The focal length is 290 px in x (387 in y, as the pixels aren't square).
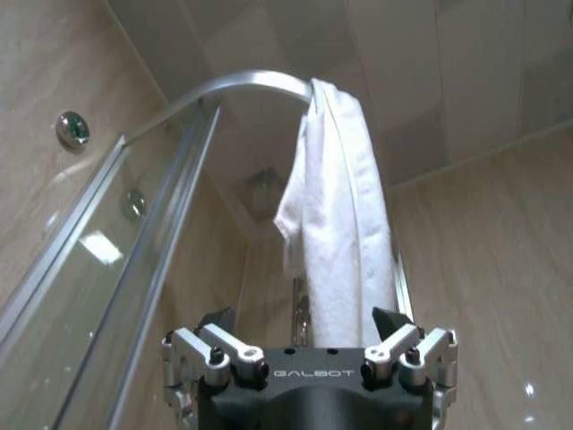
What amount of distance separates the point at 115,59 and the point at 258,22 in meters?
0.58

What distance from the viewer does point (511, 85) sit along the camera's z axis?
1.24 meters

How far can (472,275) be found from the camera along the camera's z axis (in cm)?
115.7

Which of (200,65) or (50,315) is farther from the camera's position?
(200,65)

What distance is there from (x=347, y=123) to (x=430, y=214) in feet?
2.69

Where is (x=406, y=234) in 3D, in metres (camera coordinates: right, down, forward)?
(0.554, 0.055, 1.391)

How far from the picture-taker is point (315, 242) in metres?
0.55

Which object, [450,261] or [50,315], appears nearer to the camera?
[50,315]

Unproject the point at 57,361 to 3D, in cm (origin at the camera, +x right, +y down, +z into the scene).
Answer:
(-58.4, 26.9, 72.4)

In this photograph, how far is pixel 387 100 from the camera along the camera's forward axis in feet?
4.31

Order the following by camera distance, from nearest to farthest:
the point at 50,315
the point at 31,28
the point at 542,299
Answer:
the point at 50,315
the point at 31,28
the point at 542,299

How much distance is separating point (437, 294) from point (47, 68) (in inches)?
59.36

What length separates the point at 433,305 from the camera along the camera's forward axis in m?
1.16

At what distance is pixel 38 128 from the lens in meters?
0.85

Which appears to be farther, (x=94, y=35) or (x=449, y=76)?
(x=449, y=76)

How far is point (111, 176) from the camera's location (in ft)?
3.29

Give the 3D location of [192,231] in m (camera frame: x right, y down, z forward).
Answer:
(-0.466, 0.045, 1.397)

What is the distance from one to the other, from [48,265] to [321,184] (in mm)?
751

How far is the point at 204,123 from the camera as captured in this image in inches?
35.29

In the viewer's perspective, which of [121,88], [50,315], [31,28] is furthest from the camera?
[121,88]

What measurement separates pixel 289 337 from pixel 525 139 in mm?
1313

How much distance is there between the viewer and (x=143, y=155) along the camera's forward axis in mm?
1092

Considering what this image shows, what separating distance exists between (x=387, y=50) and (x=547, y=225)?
32.08 inches
